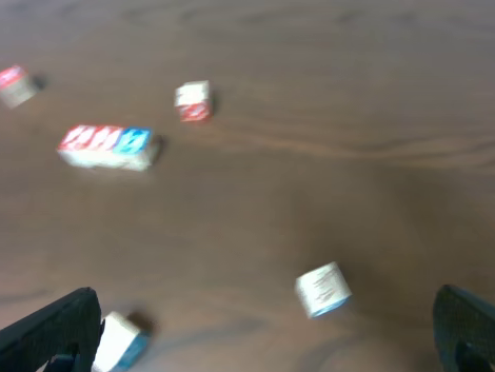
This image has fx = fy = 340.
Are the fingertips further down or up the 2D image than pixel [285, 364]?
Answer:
In the 2D image, the fingertips appear further up.
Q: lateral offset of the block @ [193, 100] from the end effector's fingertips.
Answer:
Maybe 8cm left.
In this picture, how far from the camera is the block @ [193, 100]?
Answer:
Close to 39cm.
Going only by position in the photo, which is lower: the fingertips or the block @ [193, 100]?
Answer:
The fingertips are lower in the photo.
